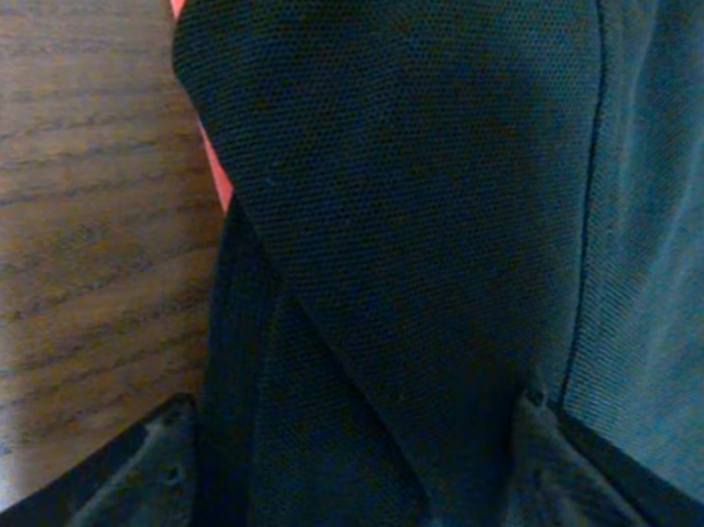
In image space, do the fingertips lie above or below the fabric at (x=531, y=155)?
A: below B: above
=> A
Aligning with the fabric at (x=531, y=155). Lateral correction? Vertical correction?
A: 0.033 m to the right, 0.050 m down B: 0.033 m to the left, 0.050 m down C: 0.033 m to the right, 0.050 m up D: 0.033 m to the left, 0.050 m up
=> C
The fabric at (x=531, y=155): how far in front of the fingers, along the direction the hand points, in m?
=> 0.017 m
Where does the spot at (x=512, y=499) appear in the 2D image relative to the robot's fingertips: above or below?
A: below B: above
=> A
